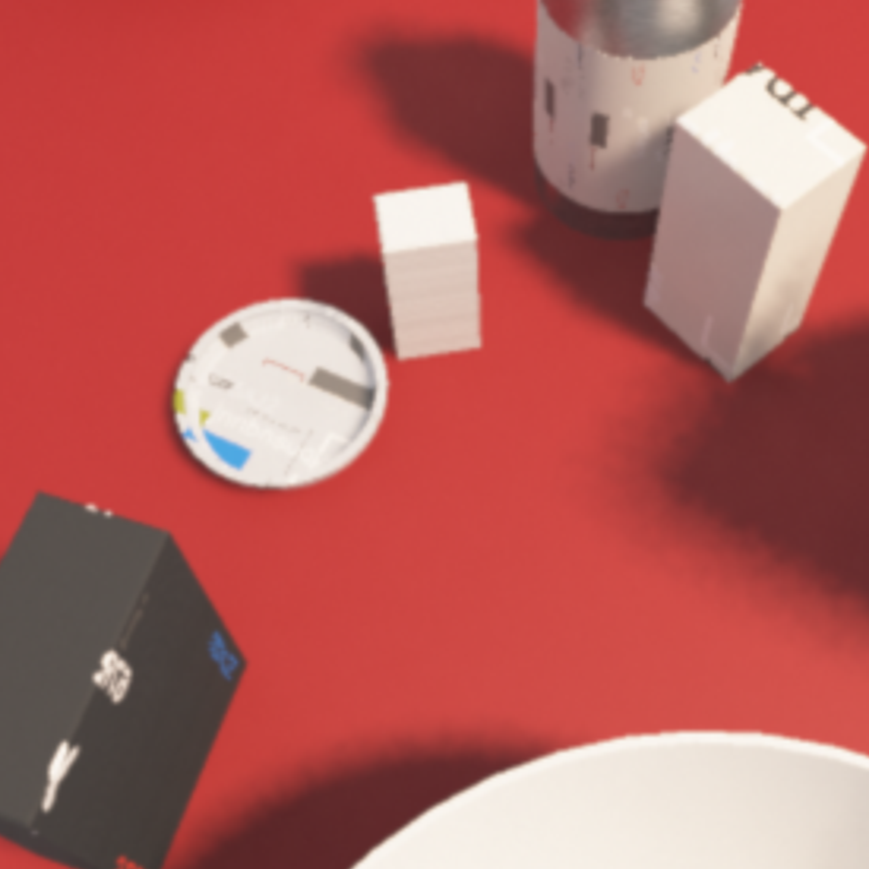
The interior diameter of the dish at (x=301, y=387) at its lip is 5.6 cm.
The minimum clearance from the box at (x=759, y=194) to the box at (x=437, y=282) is 5.2 cm.
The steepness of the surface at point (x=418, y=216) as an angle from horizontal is 0°.
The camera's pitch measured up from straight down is 27°.
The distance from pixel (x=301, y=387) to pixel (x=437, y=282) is 5.7 cm.
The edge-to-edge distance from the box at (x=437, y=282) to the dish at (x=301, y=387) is 0.6 cm.
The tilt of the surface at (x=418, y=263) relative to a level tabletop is 89°.
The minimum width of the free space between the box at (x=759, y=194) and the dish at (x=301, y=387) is 8.3 cm.
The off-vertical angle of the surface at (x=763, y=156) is 90°.
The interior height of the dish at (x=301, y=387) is 0.8 cm.
